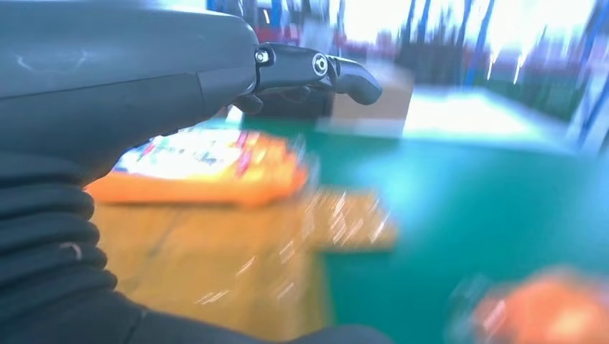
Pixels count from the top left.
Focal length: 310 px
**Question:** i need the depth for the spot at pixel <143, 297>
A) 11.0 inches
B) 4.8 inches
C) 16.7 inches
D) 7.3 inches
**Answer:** A

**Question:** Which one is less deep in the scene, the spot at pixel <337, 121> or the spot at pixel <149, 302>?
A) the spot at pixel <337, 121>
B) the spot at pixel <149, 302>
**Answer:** B

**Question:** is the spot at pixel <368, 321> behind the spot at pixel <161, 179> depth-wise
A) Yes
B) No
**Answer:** B

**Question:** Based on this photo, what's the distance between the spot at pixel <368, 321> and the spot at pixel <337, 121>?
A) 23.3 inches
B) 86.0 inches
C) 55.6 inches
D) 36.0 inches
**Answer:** A

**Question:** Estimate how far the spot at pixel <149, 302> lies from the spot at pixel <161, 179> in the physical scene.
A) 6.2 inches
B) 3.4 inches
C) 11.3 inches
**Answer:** A

